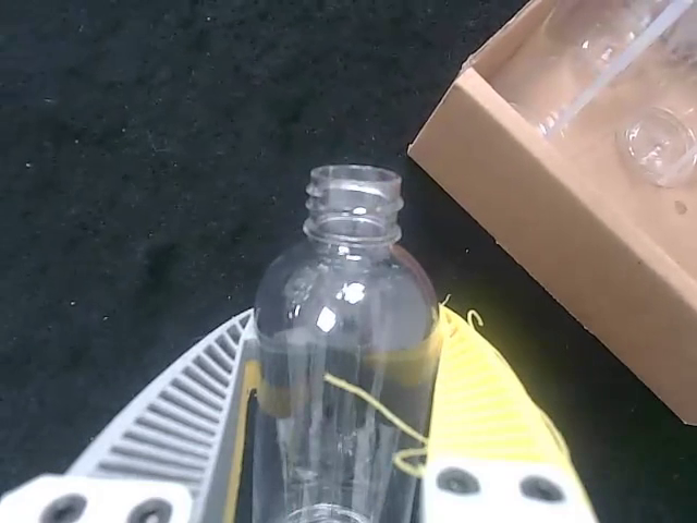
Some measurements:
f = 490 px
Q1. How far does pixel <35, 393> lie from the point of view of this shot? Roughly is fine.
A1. approx. 0.17 metres

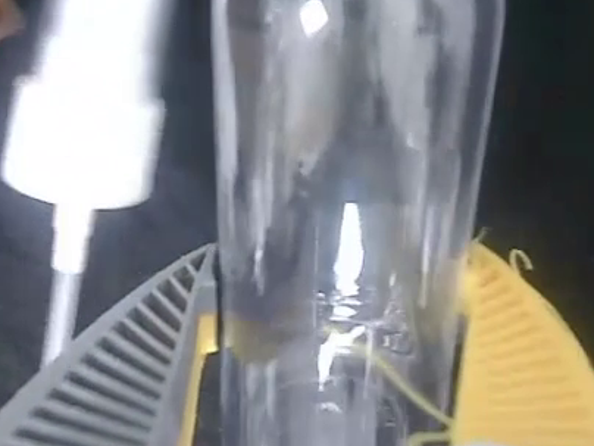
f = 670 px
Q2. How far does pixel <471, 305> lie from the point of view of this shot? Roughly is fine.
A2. approx. 0.13 metres

